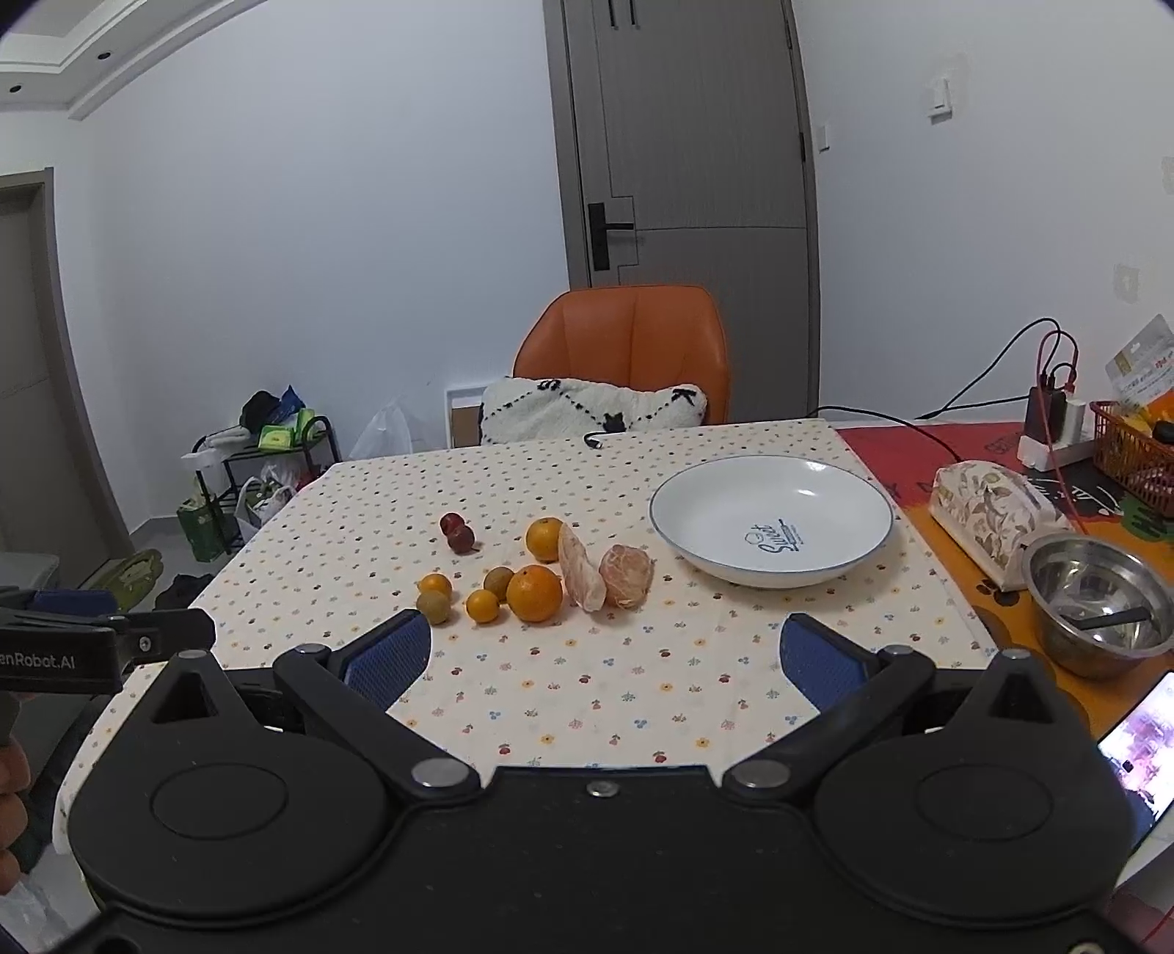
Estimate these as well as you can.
Operator: What distance is the big orange seen at 536,591 from the camera at?
Robot: 39.5 cm
Operator: Ignore everything else; how wide is the big orange seen at 536,591?
Robot: 4.2 cm
Operator: What distance is there between the big orange seen at 536,591 and the white plate seen at 756,521?
Robot: 22.2 cm
